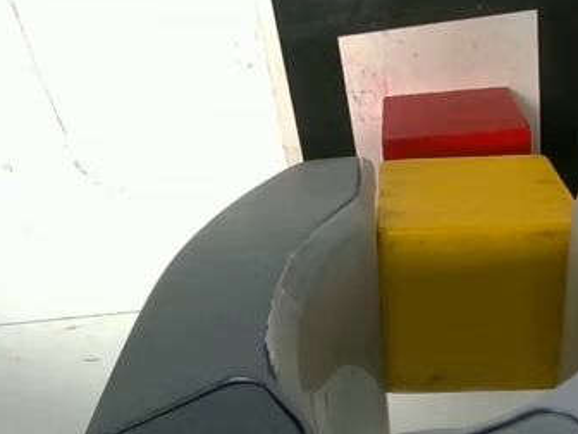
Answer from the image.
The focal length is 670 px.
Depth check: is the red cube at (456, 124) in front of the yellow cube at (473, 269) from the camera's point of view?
no

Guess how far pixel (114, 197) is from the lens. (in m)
Looks like 0.245 meters.

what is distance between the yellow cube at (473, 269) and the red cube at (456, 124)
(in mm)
That's roughly 77 millimeters.

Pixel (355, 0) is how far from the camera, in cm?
About 20.3 centimeters from the camera.

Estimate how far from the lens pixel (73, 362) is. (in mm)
Looks like 283 millimeters.

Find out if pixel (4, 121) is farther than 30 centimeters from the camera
no

